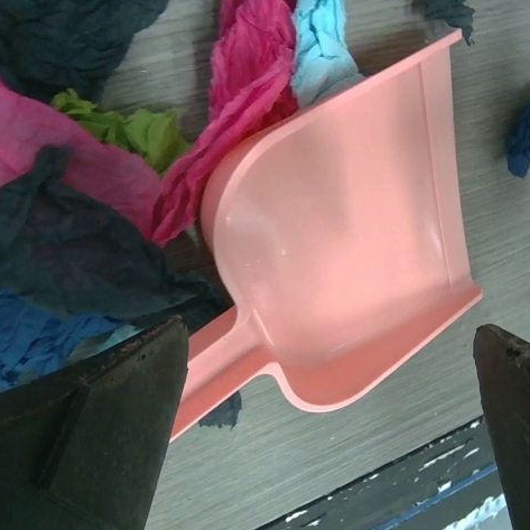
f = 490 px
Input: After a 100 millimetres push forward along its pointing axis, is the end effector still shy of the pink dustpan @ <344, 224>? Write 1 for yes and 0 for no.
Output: 0
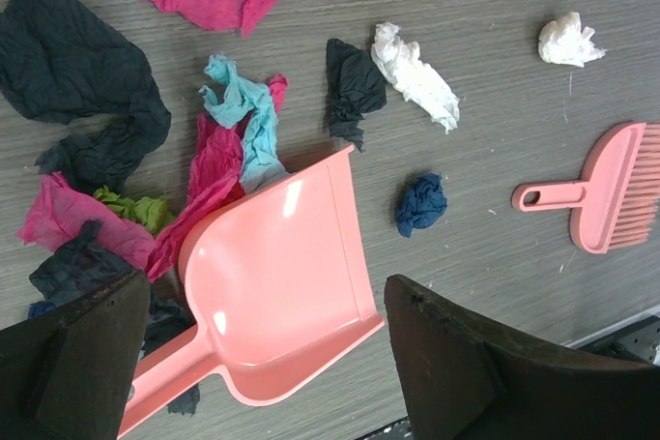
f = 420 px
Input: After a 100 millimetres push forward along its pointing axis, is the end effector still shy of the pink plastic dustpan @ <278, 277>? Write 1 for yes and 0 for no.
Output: 0
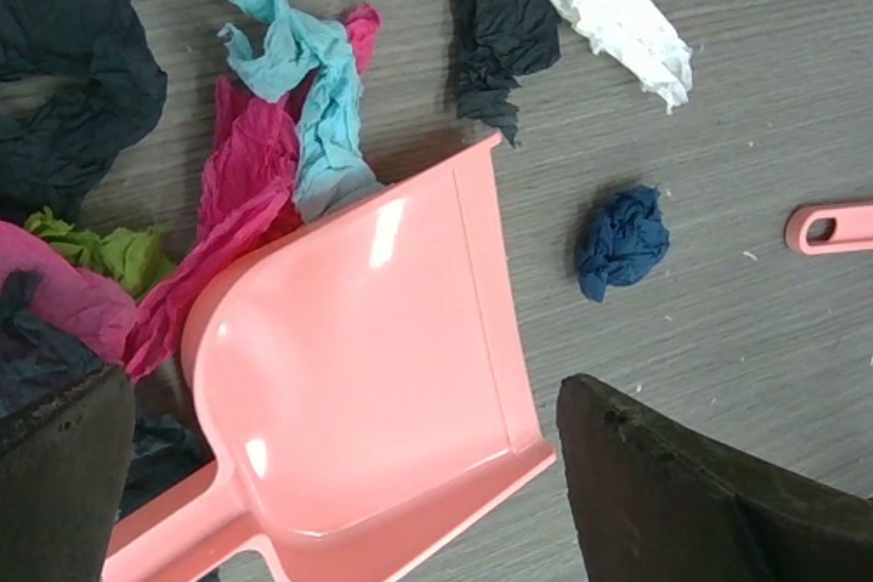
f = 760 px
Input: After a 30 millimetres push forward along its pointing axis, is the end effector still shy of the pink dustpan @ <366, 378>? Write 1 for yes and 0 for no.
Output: 1
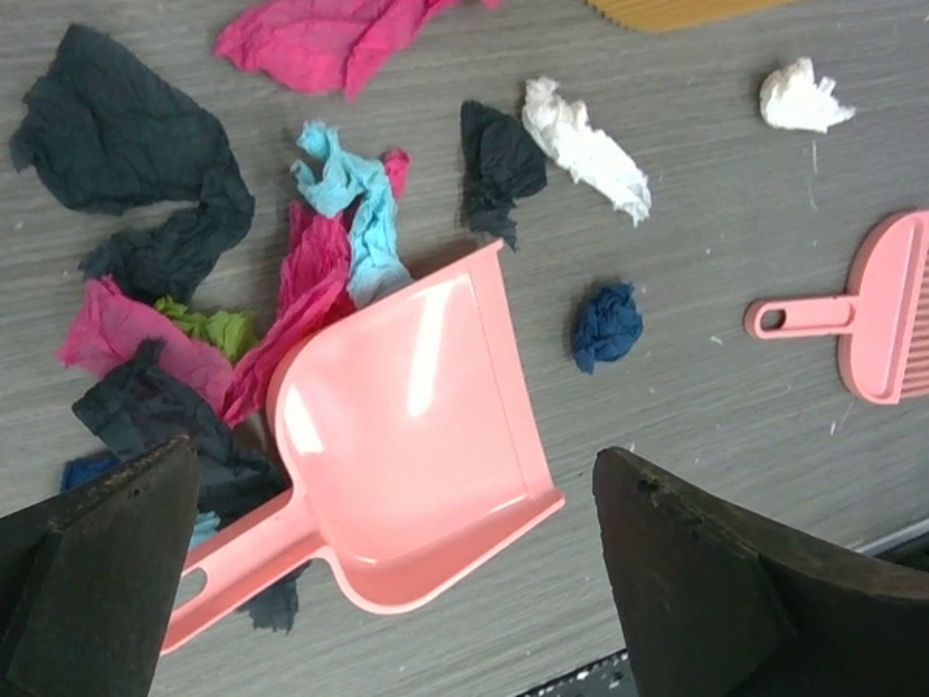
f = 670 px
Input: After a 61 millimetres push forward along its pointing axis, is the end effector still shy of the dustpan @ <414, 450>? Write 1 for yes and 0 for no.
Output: 1
